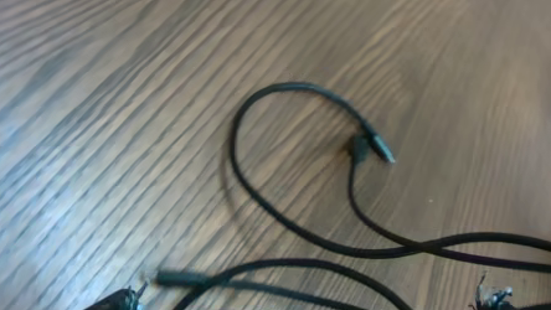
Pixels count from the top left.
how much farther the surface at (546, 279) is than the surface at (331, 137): 0.097 m
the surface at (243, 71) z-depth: 0.289 m
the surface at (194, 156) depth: 0.249 m
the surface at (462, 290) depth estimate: 0.335 m
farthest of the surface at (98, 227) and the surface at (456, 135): the surface at (456, 135)
